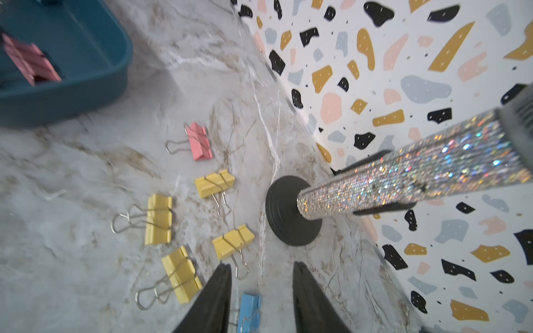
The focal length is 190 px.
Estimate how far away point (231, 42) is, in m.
0.41
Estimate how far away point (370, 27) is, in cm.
31.4
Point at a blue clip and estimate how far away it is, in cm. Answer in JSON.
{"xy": [250, 301], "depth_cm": 22.9}
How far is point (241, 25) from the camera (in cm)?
45.7
